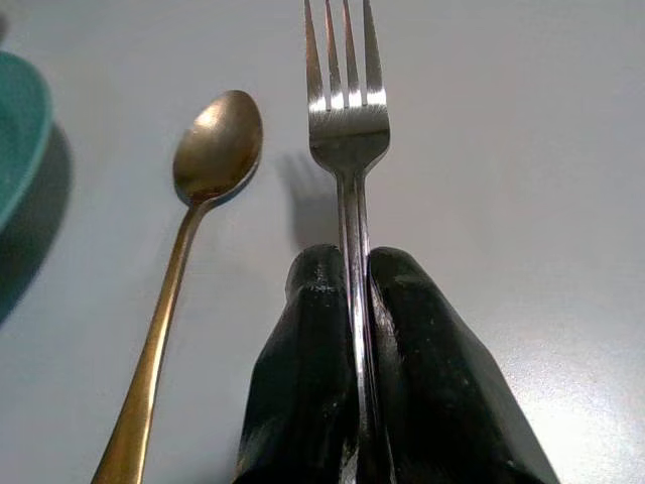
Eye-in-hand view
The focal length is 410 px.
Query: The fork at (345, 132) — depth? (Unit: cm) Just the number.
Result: 11.7
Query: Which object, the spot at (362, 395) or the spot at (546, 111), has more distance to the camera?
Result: spot at (546, 111)
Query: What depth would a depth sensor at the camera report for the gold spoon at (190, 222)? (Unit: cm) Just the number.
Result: 15.2
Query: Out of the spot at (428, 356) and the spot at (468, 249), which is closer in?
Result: spot at (428, 356)
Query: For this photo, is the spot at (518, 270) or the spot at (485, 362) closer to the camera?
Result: spot at (485, 362)
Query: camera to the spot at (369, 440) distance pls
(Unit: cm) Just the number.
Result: 7.4
